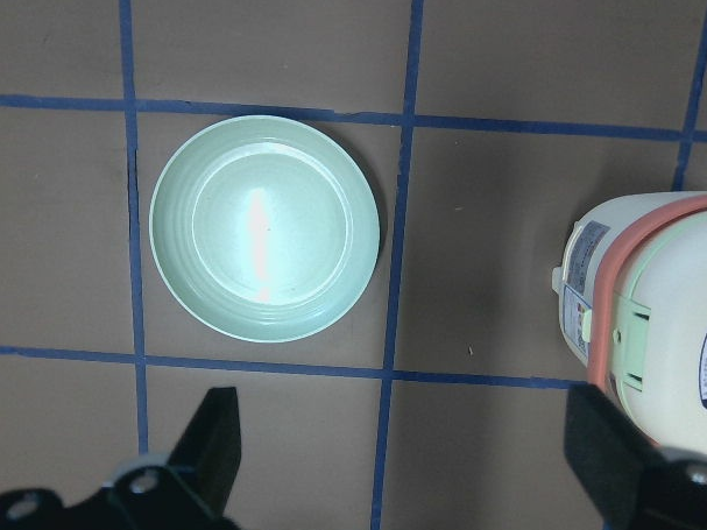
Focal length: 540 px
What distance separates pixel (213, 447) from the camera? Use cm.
I'd estimate 12.2 cm.

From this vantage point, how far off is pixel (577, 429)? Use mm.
It's about 141 mm away.

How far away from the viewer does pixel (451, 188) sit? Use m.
That's 0.480 m.

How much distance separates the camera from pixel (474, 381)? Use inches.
Estimated at 20.1 in.

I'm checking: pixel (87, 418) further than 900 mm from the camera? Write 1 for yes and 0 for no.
0

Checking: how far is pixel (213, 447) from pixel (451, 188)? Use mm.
393 mm or so.

